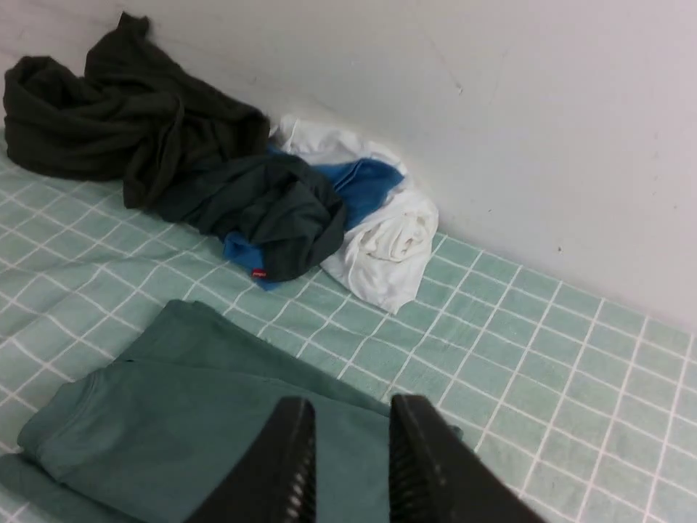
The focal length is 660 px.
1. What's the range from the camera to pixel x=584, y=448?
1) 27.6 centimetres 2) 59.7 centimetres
2
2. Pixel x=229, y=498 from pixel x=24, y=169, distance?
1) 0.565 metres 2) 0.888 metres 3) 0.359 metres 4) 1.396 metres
2
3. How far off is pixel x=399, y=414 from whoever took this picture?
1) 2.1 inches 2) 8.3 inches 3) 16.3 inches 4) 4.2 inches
4
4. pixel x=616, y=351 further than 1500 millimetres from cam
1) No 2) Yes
1
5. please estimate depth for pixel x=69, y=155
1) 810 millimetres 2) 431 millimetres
1
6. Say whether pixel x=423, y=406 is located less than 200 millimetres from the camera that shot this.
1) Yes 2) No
1
